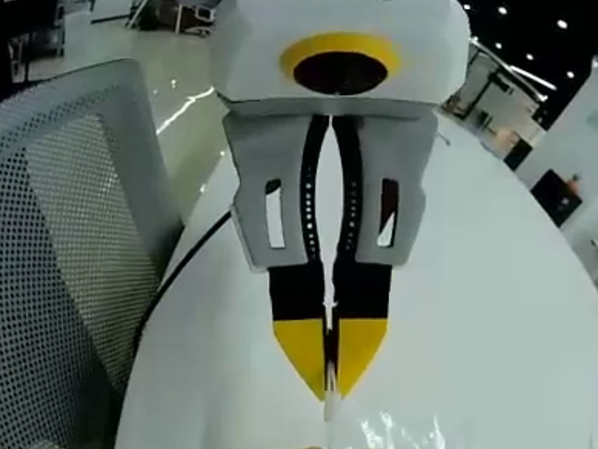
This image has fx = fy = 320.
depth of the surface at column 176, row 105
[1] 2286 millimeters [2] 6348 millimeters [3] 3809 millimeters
[1] 2286 millimeters
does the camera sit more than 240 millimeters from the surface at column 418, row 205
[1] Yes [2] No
[2] No
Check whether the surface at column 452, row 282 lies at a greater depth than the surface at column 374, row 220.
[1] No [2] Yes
[2] Yes
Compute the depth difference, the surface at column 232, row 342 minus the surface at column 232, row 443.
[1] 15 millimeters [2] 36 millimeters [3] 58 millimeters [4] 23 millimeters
[3] 58 millimeters
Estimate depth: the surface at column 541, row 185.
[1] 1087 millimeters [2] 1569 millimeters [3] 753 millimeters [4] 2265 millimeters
[4] 2265 millimeters
